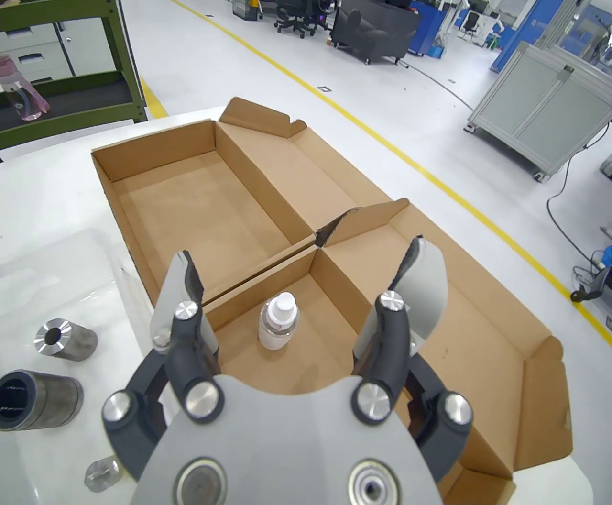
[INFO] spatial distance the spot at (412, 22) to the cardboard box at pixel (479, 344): 3.6 metres
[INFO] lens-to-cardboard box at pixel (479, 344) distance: 0.3 metres
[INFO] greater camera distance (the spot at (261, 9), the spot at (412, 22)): the spot at (261, 9)
